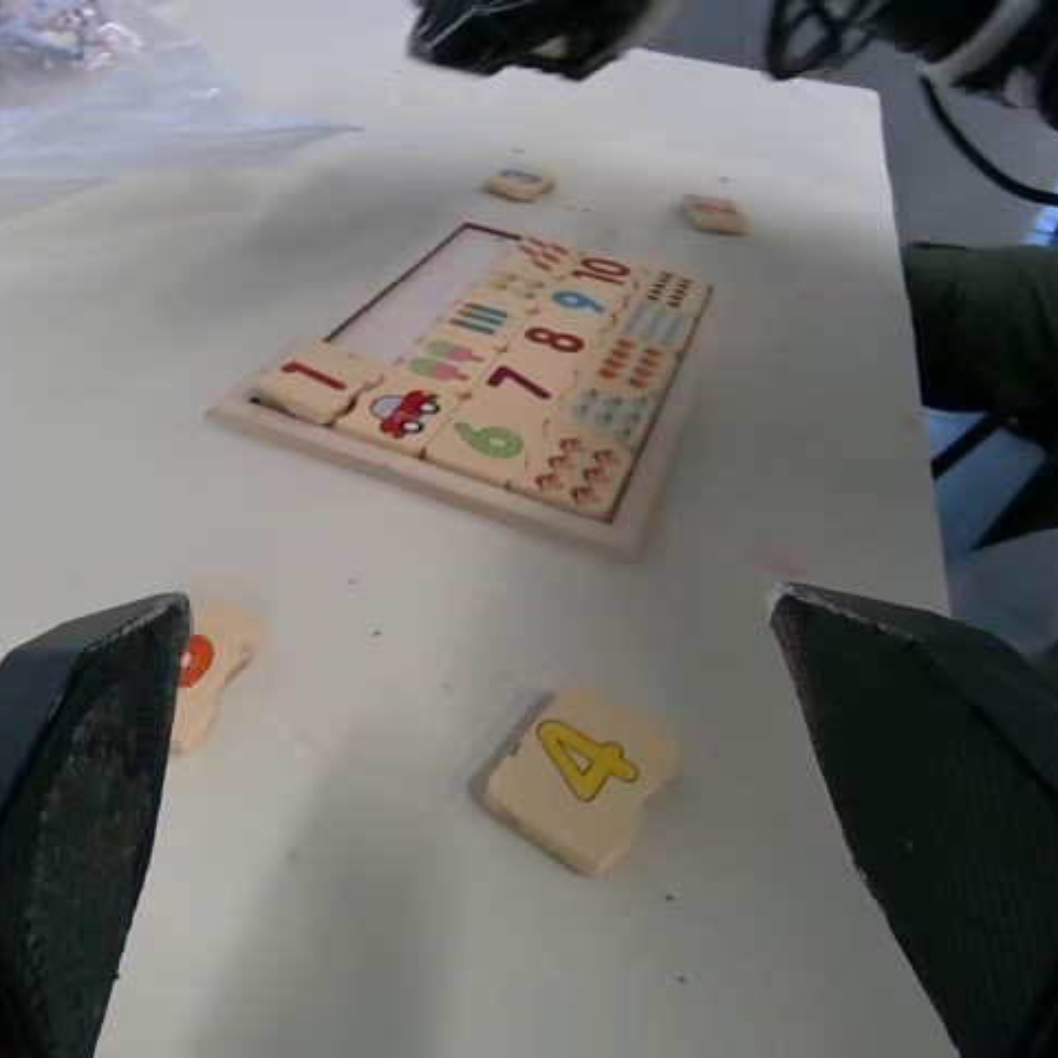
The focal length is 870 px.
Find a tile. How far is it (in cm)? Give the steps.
Location: (589, 761)
Edge pixels: (522, 734), (639, 813)
Apparent size = sqrt((639 - 522)^2 + (813 - 734)^2) = 141 px
Real size ≈ 2.6 cm
Depth = focal length * real size / apparent size = 870 * 2.6 / 141 = 16.0 cm
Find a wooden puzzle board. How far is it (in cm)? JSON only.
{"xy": [448, 298], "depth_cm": 33.9}
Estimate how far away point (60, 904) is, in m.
0.07
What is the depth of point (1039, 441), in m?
0.88
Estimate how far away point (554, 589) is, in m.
0.22
